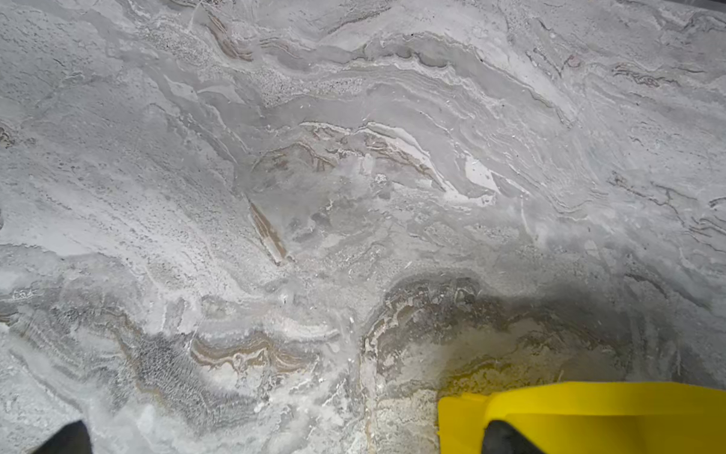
[INFO] the surface at column 3, row 433 distance to camera (cm): 21.0
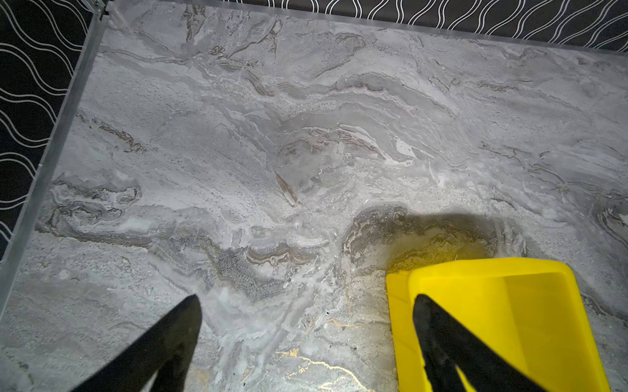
[INFO] the surface at column 248, row 375 distance to camera (cm): 23.7
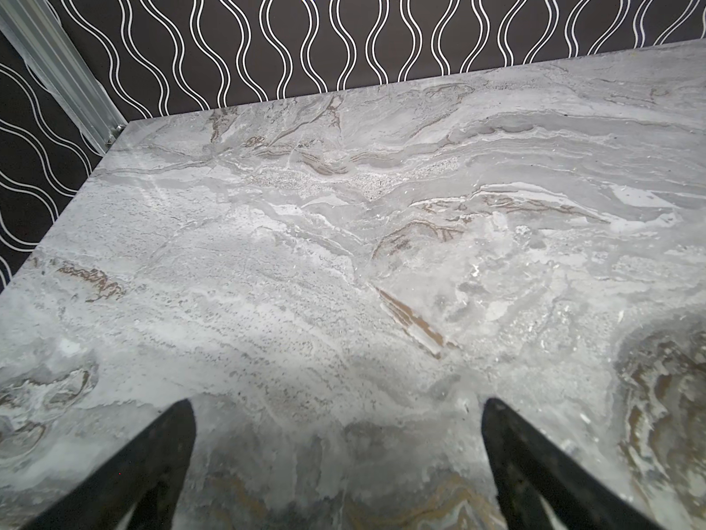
[INFO] the surface at column 57, row 395 distance to camera (cm): 16.1
